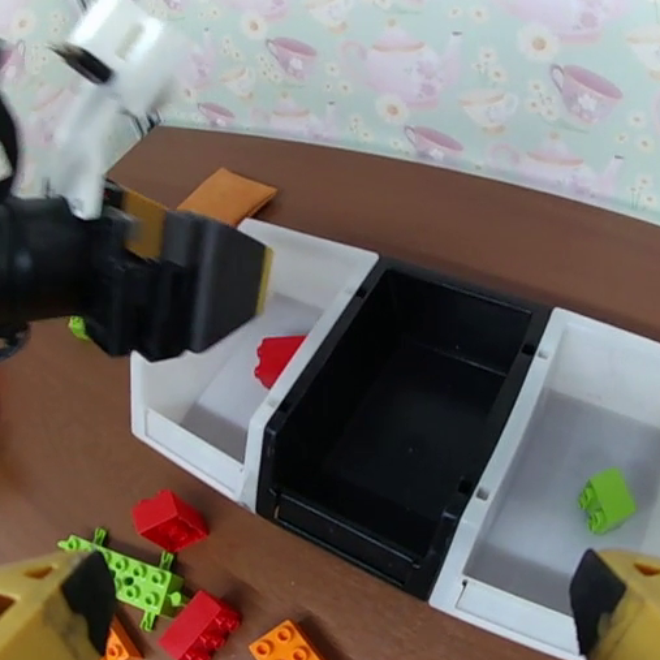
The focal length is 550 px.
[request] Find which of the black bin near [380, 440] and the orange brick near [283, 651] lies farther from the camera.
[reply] the black bin
